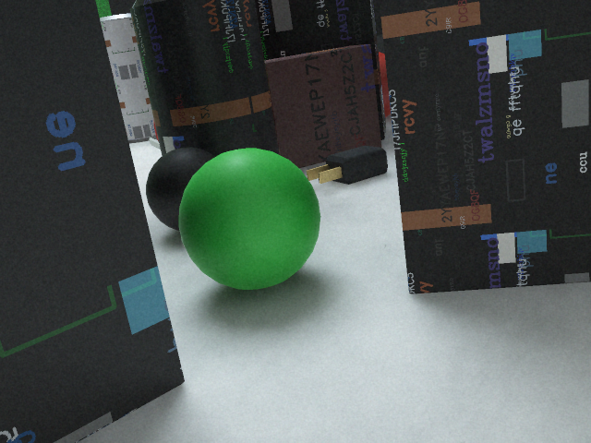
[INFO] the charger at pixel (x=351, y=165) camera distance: 34.7 cm
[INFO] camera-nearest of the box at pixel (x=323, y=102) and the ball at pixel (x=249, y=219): the ball
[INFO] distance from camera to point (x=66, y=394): 14.6 cm
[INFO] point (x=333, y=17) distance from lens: 44.3 cm
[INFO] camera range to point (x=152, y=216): 35.1 cm
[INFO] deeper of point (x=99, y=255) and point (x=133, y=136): point (x=133, y=136)
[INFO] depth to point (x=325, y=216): 30.0 cm
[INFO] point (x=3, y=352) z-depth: 13.5 cm
